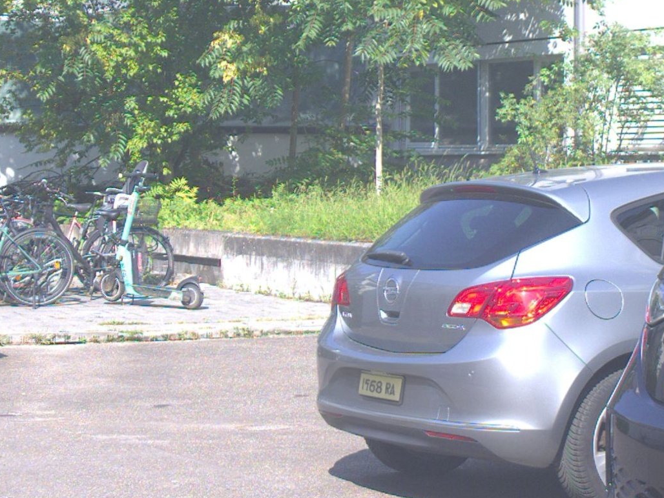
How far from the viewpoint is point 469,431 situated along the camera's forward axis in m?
9.16

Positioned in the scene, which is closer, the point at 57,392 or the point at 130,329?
the point at 57,392

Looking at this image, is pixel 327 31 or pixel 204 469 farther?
pixel 327 31

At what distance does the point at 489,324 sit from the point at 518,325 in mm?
180

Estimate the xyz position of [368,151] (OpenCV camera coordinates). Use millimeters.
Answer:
(435, -1147, 26282)

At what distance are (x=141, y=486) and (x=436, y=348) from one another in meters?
1.83

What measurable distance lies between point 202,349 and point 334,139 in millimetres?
8969

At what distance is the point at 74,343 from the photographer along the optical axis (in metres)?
17.9

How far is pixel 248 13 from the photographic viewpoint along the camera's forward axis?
27.6m

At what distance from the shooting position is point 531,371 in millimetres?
8972

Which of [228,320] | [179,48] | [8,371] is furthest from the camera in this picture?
[179,48]

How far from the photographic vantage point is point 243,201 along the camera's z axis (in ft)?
93.1

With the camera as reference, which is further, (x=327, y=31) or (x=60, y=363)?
(x=327, y=31)

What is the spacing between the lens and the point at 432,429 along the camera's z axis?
30.9 feet

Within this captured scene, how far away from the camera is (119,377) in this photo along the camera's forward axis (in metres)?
15.6

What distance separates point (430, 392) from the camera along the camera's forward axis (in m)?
9.37

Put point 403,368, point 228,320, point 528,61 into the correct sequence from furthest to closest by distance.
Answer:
1. point 528,61
2. point 228,320
3. point 403,368

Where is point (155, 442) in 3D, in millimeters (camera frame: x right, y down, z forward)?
(-972, 1061, 12224)

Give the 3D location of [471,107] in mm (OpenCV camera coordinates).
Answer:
(1999, -2011, 31714)

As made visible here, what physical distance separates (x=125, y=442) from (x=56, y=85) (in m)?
14.3

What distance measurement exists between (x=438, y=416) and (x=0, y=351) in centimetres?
867

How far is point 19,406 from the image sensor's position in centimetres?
1398

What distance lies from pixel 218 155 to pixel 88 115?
90.8 inches
